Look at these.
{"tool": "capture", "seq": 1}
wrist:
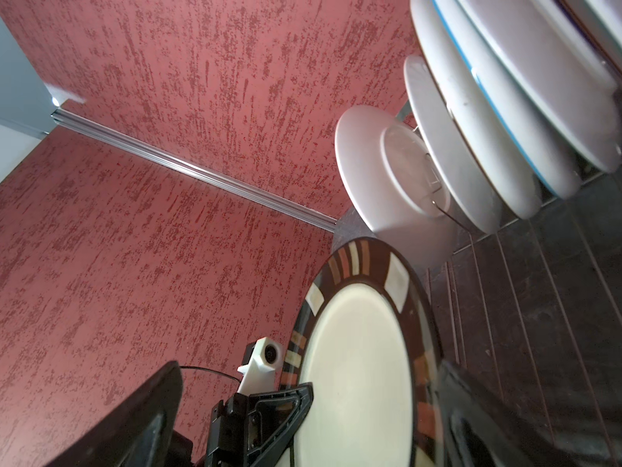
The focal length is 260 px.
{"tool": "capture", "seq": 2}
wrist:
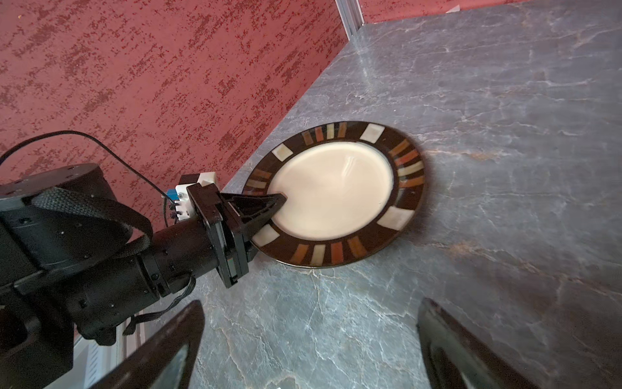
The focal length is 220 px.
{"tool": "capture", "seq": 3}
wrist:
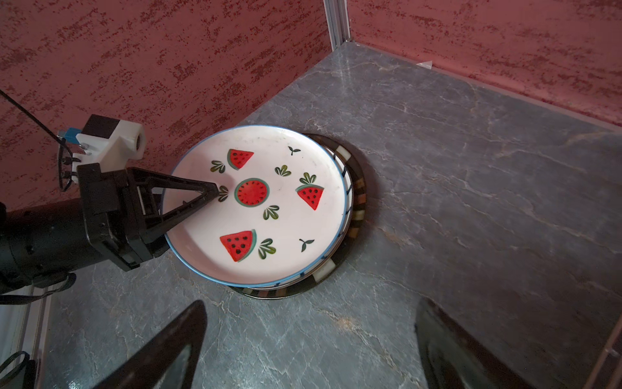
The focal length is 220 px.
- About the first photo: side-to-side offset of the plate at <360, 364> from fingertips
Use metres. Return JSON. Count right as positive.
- {"right_m": 0.042}
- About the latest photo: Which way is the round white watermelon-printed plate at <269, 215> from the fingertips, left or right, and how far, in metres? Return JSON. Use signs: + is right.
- {"right_m": -0.043}
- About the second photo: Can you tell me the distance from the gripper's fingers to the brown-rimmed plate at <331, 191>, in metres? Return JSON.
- {"value_m": 0.195}
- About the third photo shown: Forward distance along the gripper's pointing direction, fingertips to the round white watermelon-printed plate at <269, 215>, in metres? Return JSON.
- {"value_m": 0.164}
